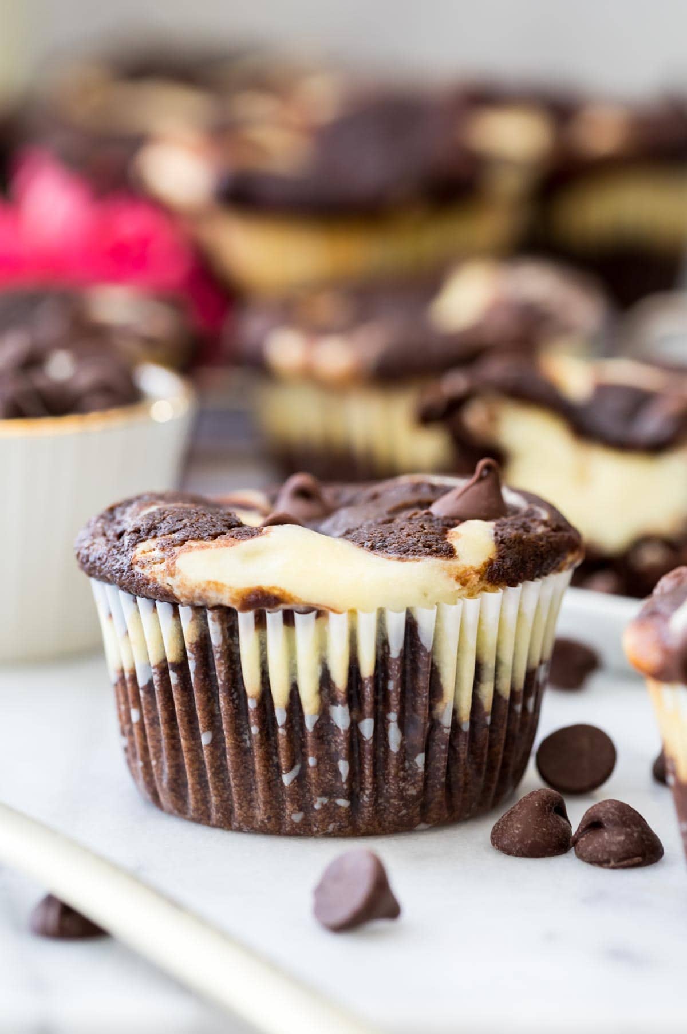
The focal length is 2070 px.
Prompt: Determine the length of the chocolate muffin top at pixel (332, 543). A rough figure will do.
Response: approx. 7 cm

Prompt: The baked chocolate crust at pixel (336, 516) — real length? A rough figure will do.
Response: approx. 7 cm

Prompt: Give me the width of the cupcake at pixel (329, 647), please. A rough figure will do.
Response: approx. 6 cm

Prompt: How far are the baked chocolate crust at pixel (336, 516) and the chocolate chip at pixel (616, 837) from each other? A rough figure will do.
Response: approx. 6 cm

